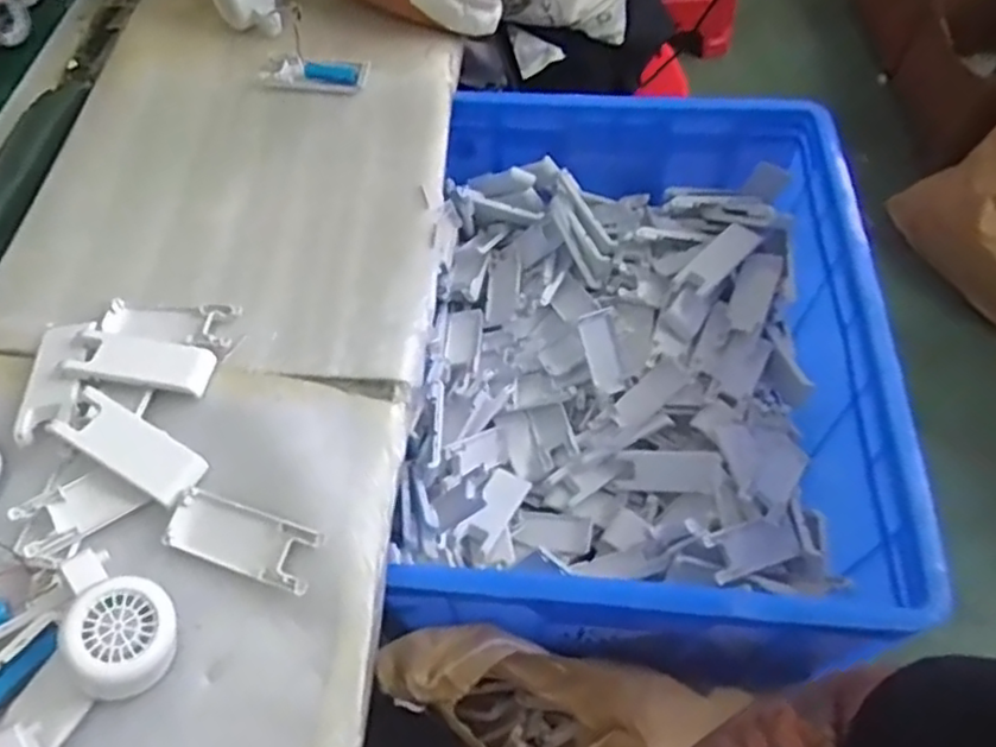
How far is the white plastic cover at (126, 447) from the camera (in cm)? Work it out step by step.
Opposite edges: (51, 421), (177, 502)
Physical span ≈ 10.0 cm
Span in pixels = √((177 − 51)² + (502 − 421)²) = 150 px
Focal length ≈ 760 px
Depth = focal length × physical span / span in pixels = 760 × 10.0 / 150 = 50.7 cm
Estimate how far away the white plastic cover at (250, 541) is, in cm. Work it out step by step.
Opposite edges: (165, 533), (307, 584)
Physical span ≈ 9.5 cm
Span in pixels = √((307 − 165)² + (584 − 533)²) = 151 px
Depth = focal length × physical span / span in pixels = 760 × 9.5 / 151 = 47.8 cm
